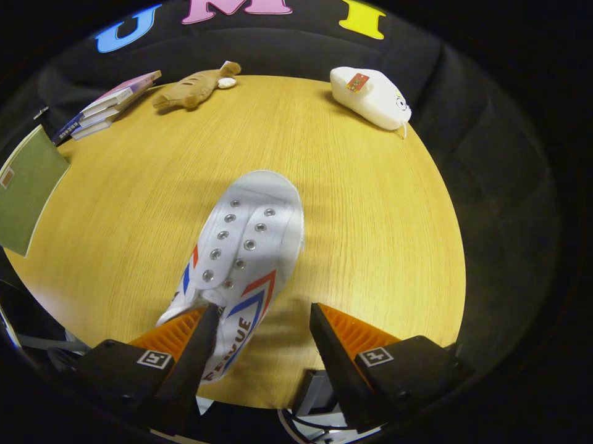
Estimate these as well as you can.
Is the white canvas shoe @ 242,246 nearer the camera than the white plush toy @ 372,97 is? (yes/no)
yes

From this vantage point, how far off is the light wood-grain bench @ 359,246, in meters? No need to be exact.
around 0.21 m

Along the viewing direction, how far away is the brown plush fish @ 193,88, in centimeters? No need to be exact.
around 29 cm

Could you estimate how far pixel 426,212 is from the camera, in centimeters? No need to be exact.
around 24 cm

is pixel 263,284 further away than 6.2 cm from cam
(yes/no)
yes

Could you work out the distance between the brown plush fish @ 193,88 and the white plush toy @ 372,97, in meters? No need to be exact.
around 0.35 m

